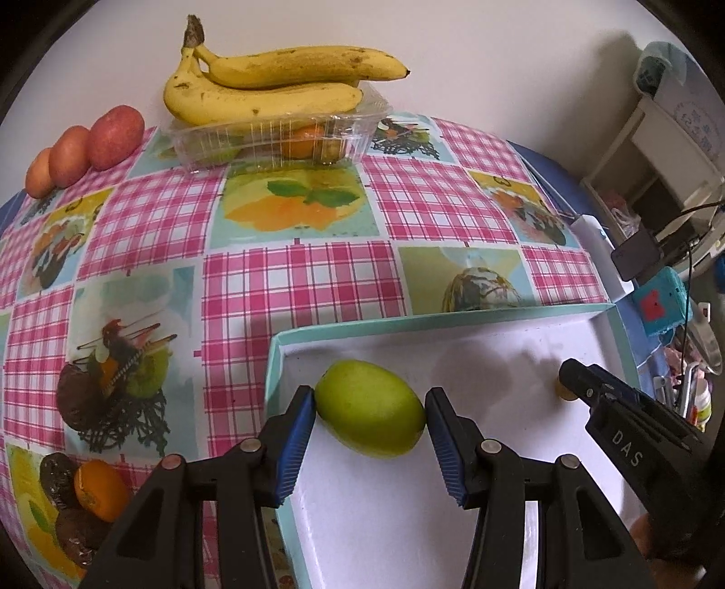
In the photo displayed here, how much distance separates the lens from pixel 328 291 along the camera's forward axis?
0.160 m

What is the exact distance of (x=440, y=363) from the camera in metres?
0.158

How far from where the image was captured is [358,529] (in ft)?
0.364

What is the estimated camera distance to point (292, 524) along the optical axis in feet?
0.300

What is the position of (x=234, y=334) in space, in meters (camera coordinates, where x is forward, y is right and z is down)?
(0.142, -0.073, 0.009)

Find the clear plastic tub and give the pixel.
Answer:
(272, 140)

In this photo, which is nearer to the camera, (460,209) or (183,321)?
(183,321)

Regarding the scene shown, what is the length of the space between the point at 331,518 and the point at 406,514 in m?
0.039

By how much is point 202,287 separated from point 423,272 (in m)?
0.140

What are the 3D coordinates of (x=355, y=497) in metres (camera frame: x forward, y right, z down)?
(0.118, -0.006, 0.089)

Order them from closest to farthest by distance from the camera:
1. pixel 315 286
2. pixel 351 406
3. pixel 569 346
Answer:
pixel 351 406 → pixel 315 286 → pixel 569 346

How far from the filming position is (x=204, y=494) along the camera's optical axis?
0.058m

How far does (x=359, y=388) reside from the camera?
106 mm

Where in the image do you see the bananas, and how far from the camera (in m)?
(267, 88), 0.165 m

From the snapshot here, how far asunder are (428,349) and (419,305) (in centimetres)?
2.8

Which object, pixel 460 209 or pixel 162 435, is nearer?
pixel 162 435

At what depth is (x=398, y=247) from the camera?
0.593ft

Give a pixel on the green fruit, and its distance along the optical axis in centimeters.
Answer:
(369,408), 10.2 centimeters

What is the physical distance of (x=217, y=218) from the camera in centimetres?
16.4

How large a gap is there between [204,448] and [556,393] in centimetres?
23.1
